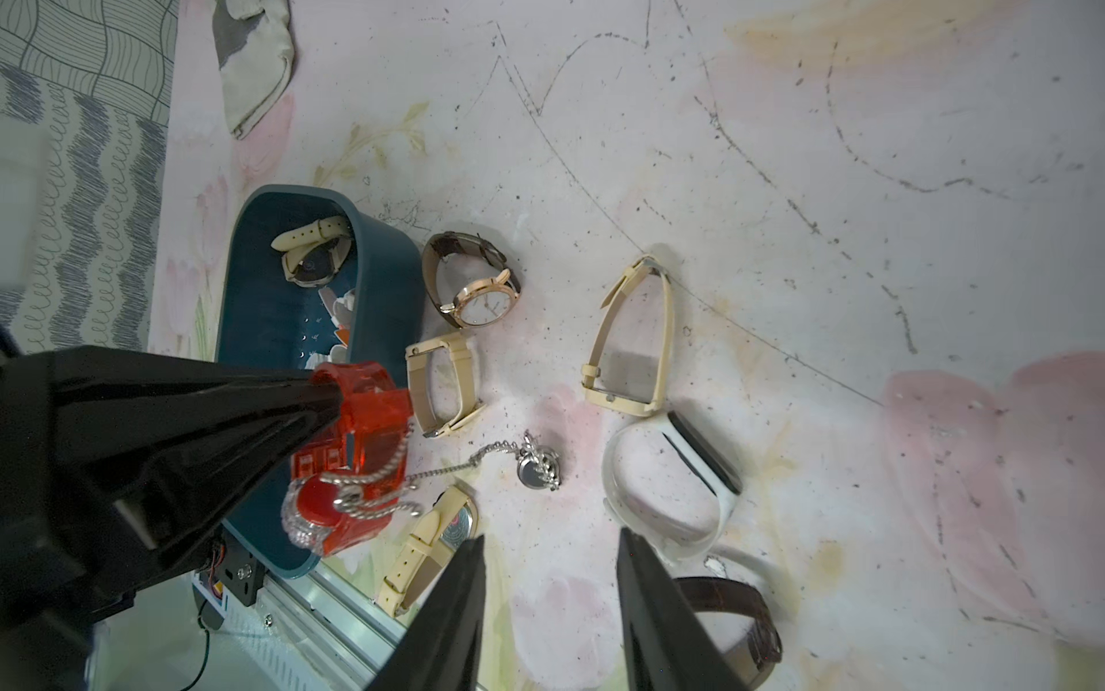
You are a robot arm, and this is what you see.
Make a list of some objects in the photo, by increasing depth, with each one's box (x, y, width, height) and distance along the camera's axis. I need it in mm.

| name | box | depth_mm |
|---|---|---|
| brown leather watch | [673, 577, 109, 114] | 174 |
| white fitness band | [601, 411, 141, 152] | 184 |
| beige strap watch | [582, 255, 93, 162] | 203 |
| brown leather watch | [422, 231, 99, 98] | 236 |
| beige strap watch | [376, 485, 102, 132] | 247 |
| beige strap watch | [406, 332, 76, 106] | 258 |
| beige strap watch | [270, 215, 82, 72] | 319 |
| dark blue plastic bin | [216, 185, 208, 393] | 333 |
| gray white cloth | [212, 0, 82, 139] | 406 |

